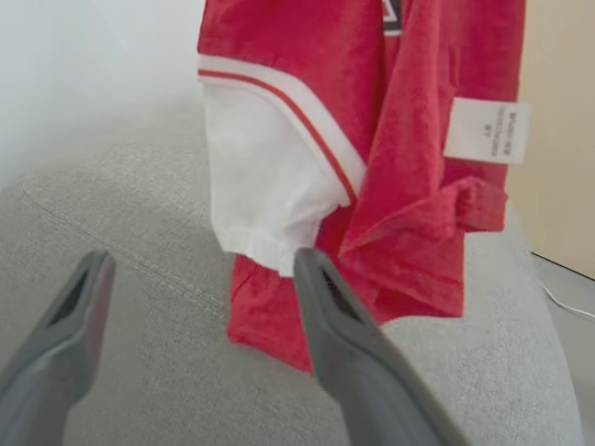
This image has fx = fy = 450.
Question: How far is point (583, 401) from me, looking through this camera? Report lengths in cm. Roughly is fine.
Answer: 97

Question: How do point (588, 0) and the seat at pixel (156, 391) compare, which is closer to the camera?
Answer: seat at pixel (156, 391)

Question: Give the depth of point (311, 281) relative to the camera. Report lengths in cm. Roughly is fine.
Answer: 10

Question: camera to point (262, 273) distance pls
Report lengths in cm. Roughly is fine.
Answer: 28

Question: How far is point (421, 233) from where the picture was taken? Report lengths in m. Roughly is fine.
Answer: 0.22

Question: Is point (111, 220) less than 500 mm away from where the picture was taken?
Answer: yes

